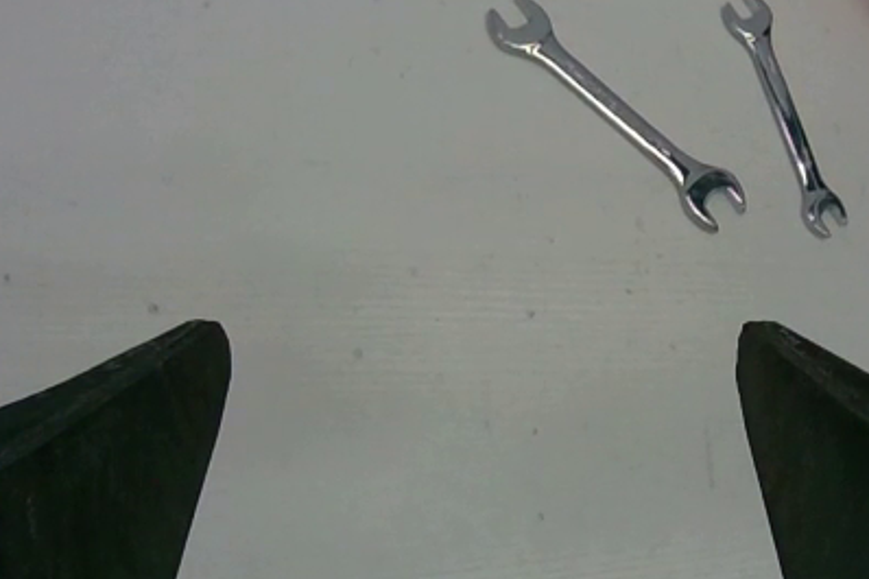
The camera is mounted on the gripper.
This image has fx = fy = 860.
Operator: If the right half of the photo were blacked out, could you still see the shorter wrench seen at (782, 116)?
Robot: No.
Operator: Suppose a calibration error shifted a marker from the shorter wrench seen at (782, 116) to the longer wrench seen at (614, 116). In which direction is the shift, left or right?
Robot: Left.
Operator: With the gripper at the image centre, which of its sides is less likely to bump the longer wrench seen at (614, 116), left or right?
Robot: Left.
